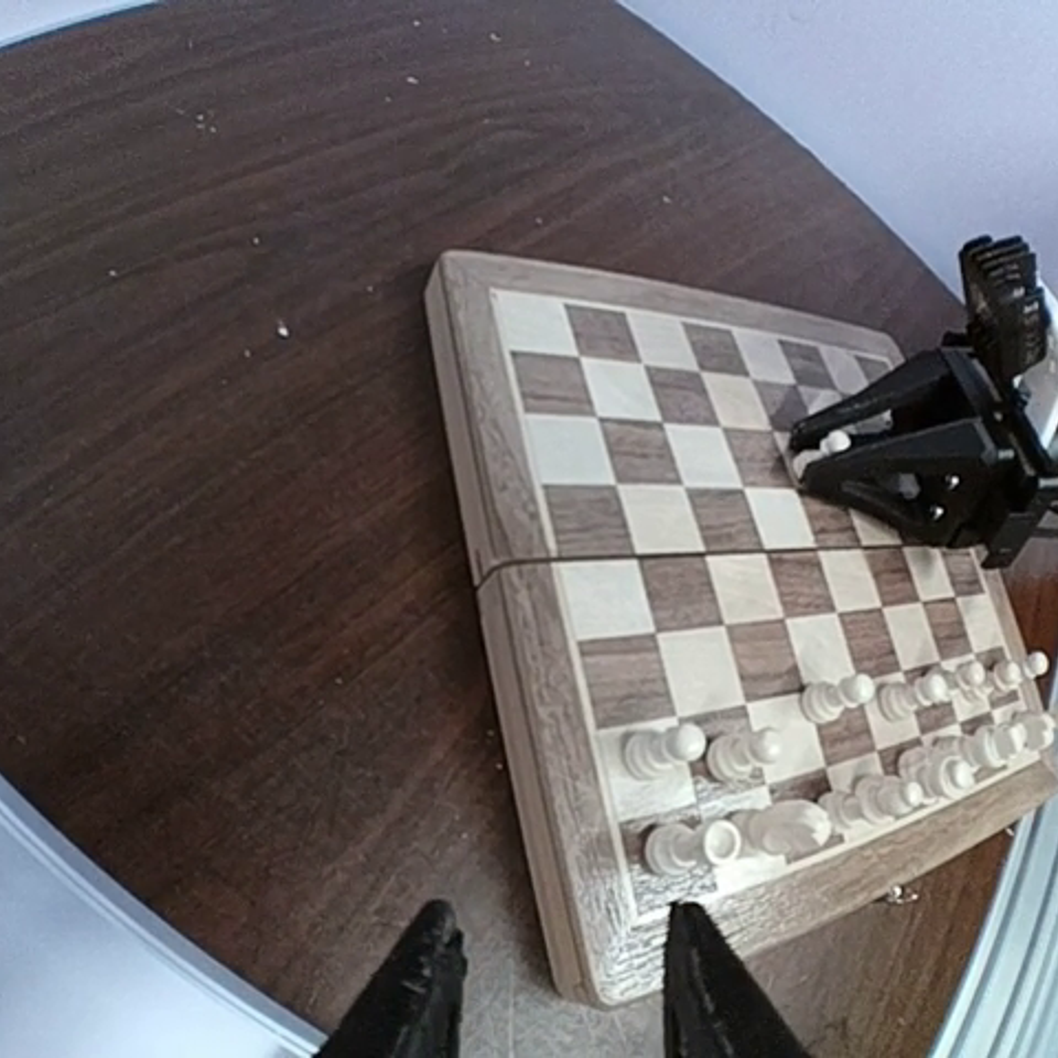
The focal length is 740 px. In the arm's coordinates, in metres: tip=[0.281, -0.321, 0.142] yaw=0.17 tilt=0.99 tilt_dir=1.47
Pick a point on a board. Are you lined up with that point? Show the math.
Board: pixel (662, 585)
Going straight down, the gripper lands at: (394, 927)
Offset right in the image ≈ 0.080 m
Offset up in the image ≈ 0.118 m
Image right, in the arm's axes = (cos(yaw), sin(yaw)) = (cos(0.17), sin(0.17)) = (0.986, 0.169)
Image up, in the arm's axes = (-sin(yaw), cos(yaw)) = (-0.169, 0.986)
Move = offset right × image right + offset up × image up = 0.080 × (0.986, 0.169) + 0.118 × (-0.169, 0.986) = (0.059, 0.130) m
New position = tip + move = (0.281, -0.321) + (0.059, 0.130) = (0.340, -0.191) m
Length of the move = √(0.059² + 0.130²) = 0.143 m
Lined up (within 0.02 m)? 0.143 ≥ 0.02, so no
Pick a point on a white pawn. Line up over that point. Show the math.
White pawn: pixel (653, 754)
Going straight down, the gripper lands at: (394, 927)
Offset right in the image ≈ 0.068 m
Offset up in the image ≈ 0.054 m
Image right, in the arm's axes = (cos(yaw), sin(yaw)) = (cos(0.17), sin(0.17)) = (0.986, 0.169)
Image up, in the arm's axes = (-sin(yaw), cos(yaw)) = (-0.169, 0.986)
Move = offset right × image right + offset up × image up = 0.068 × (0.986, 0.169) + 0.054 × (-0.169, 0.986) = (0.058, 0.065) m
New position = tip + move = (0.281, -0.321) + (0.058, 0.065) = (0.339, -0.256) m
Length of the move = √(0.058² + 0.065²) = 0.087 m
Lined up before moving (within 0.02 m)? 0.087 ≥ 0.02, so no
